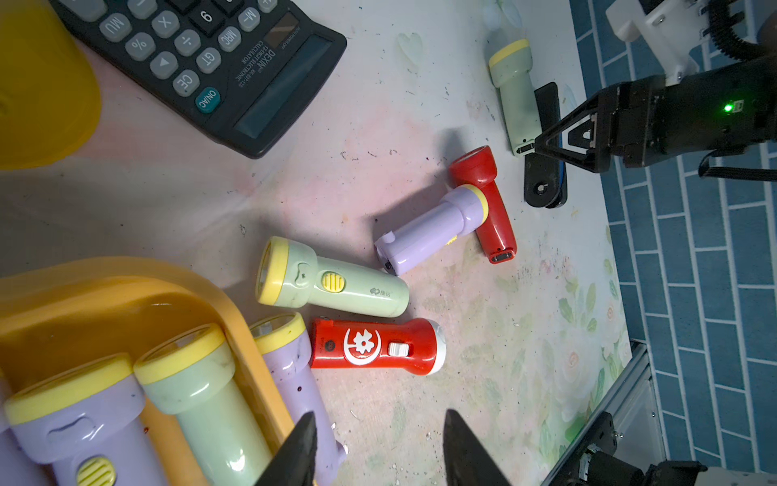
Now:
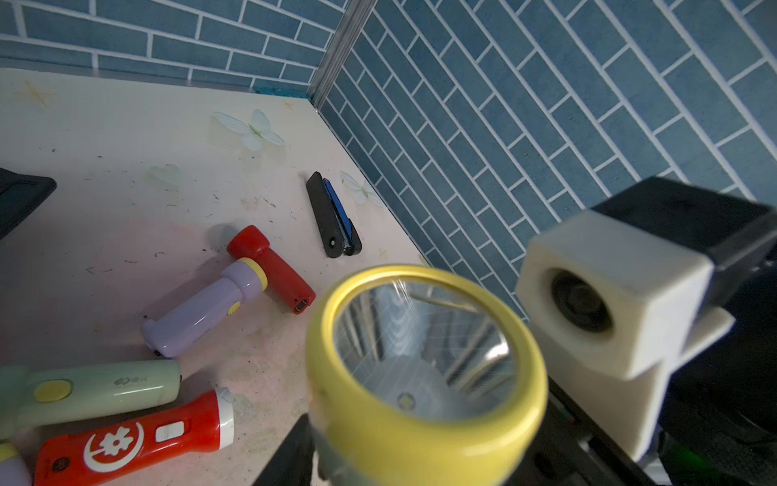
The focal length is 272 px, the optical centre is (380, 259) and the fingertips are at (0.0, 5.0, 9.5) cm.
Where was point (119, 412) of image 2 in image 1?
[362, 313]
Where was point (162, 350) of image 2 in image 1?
[395, 266]
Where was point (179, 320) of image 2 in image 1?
[413, 240]
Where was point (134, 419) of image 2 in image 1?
[372, 325]
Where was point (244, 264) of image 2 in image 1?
[474, 195]
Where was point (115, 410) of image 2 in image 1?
[361, 311]
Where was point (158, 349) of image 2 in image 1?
[392, 263]
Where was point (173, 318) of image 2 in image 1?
[409, 237]
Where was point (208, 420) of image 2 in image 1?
[425, 351]
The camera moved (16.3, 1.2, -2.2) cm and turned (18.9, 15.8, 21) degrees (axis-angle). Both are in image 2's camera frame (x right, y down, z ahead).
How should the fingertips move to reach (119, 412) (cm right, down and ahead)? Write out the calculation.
Match in image 1: (362, 313)
Lens distortion: small
Corrected for the turn = (362, 313) rotated by (-18.9, -15.8, -21) degrees = (320, 440)
Shift in x = 320 − 119 = 201 px
Pixels from centre = 320 − 380 = -60 px
Depth = (focal length × move right − pixels from centre × move ahead) ÷ shift = (272 × 16.3 − (-60) × (-2.2)) ÷ 201 = (4433.6 − 132) ÷ 201 = 4301.6 ÷ 201 = 21.4 cm
Right of the camera ≈ -20.6 cm
Down from the camera ≈ 11.2 cm
Offset = (right, down, depth) − fingertips = (-20.6, 11.2, 21.4) − (0.0, 5.0, 9.5) = (-20.6, 6.2, 11.9) cm
Between the fingers? no
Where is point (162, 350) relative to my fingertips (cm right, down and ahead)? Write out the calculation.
Match in image 1: (395, 266)
Lens distortion: small
Corrected for the turn = (395, 266) rotated by (-18.9, -15.8, -21) degrees = (338, 368)
Shift in x = 338 − 162 = 176 px
Pixels from centre = 338 − 380 = -42 px
Depth = (focal length × move right − pixels from centre × move ahead) ÷ shift = (272 × 16.3 − (-42) × (-2.2)) ÷ 176 = (4433.6 − 92.4) ÷ 176 = 4341.2 ÷ 176 = 24.7 cm
Right of the camera ≈ -19.7 cm
Down from the camera ≈ 7.7 cm
Offset = (right, down, depth) − fingertips = (-19.7, 7.7, 24.7) − (0.0, 5.0, 9.5) = (-19.7, 2.7, 15.2) cm
Between the fingers? no
